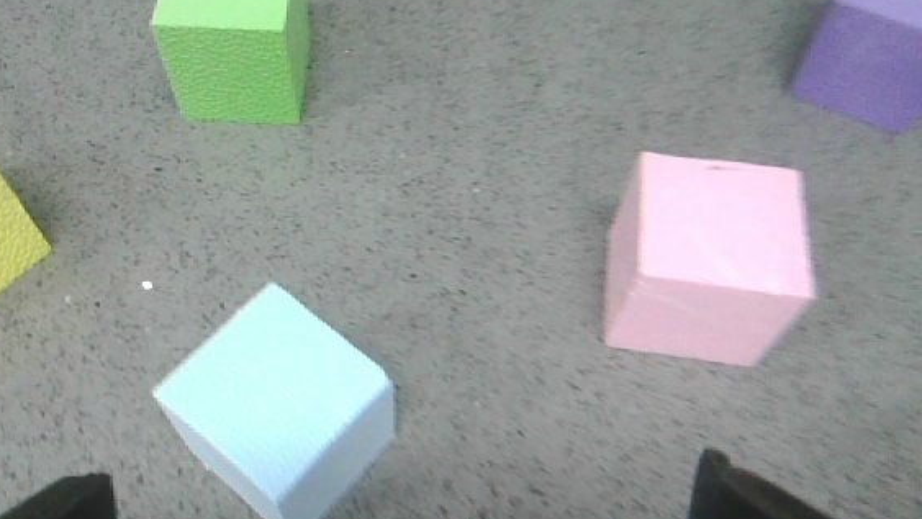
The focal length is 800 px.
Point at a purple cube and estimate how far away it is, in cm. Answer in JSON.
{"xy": [862, 66], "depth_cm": 38.5}
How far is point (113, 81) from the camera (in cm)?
42.7
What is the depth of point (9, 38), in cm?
44.2
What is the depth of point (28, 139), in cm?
40.8
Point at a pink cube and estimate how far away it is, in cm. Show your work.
Position in the image: (709, 279)
Endpoints: (702, 357), (723, 163)
Apparent size = sqrt((723 - 702)^2 + (357 - 163)^2) = 195 px
Real size: about 7.9 cm
Distance from the camera = focal length * real size / apparent size = 800 * 7.9 / 195 = 32.4 cm
